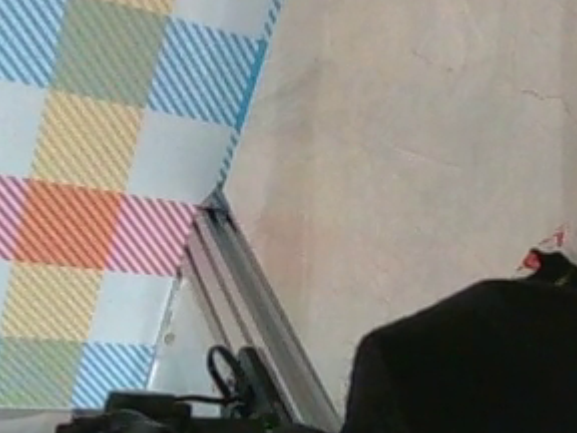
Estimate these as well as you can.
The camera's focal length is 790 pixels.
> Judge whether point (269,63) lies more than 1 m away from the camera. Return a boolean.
false
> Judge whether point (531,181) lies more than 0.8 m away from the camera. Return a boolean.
false
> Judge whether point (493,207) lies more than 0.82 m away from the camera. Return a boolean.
false
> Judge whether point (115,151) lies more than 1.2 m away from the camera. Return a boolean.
false
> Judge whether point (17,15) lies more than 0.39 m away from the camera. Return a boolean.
true
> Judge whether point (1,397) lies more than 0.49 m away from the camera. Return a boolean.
true
